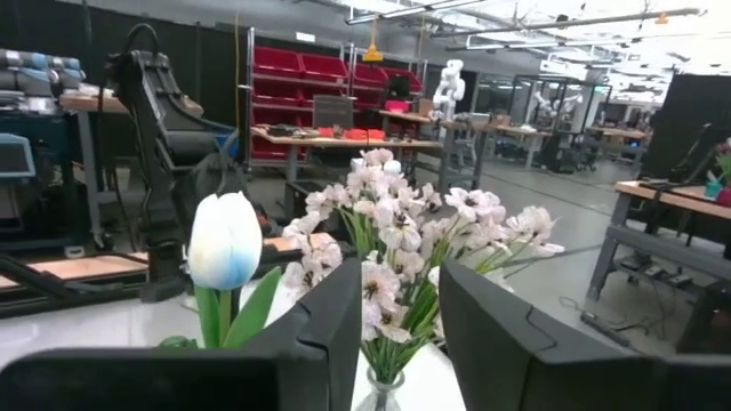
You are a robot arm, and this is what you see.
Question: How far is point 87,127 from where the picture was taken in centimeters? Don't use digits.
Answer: two hundred twenty centimetres

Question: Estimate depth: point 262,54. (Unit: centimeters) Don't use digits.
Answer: three hundred eighty-four centimetres

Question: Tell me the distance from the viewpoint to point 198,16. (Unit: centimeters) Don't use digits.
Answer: four hundred thirty-six centimetres

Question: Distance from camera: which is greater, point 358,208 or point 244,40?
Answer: point 244,40

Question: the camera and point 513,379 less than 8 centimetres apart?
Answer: yep

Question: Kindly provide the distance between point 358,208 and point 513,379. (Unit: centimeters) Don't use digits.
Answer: twenty-nine centimetres

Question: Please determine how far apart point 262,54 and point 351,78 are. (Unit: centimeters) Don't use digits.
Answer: one hundred ten centimetres

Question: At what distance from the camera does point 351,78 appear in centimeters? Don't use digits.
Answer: four hundred forty-six centimetres

